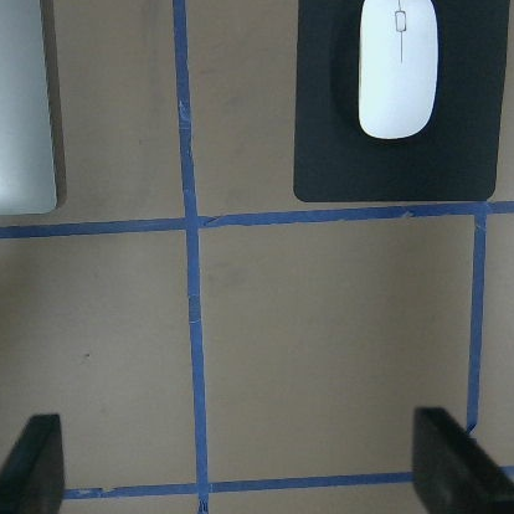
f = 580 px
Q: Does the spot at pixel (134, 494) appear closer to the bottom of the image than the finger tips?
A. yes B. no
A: A. yes
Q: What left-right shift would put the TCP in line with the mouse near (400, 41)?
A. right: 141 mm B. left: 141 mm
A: A. right: 141 mm
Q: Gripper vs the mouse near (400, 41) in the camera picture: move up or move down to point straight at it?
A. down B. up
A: B. up
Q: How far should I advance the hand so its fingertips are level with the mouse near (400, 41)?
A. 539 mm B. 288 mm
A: B. 288 mm
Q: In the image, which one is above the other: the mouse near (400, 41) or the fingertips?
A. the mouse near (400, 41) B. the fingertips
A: A. the mouse near (400, 41)
